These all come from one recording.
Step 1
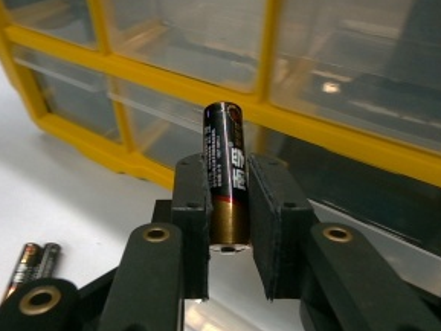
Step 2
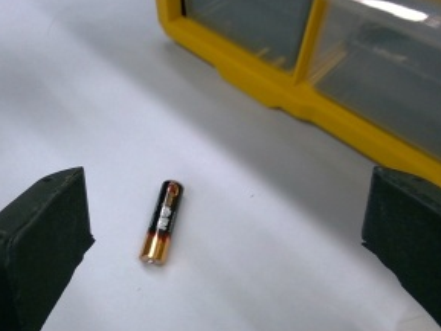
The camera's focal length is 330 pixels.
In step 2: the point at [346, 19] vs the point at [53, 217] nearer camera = The point at [53, 217].
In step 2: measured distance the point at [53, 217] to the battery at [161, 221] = 11.2 centimeters.
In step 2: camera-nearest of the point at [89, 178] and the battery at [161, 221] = The battery at [161, 221].
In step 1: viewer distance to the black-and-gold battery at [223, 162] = 9.0 centimeters.
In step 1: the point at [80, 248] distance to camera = 25.5 centimeters.
